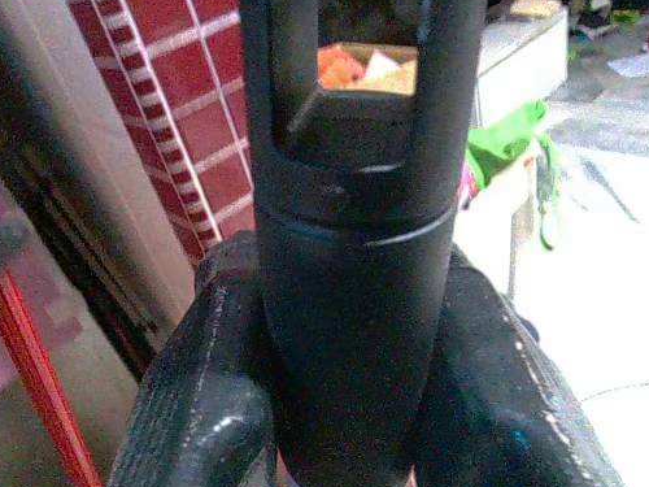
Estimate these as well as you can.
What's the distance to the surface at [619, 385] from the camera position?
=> Roughly 95.1 centimeters.
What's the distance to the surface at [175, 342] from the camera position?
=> Roughly 6.6 centimeters.
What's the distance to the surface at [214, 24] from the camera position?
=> Roughly 39.4 centimeters.
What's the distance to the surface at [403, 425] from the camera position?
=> Roughly 7.0 centimeters.
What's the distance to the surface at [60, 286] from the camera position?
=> Roughly 72.7 centimeters.
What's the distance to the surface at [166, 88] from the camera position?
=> Roughly 38.5 centimeters.
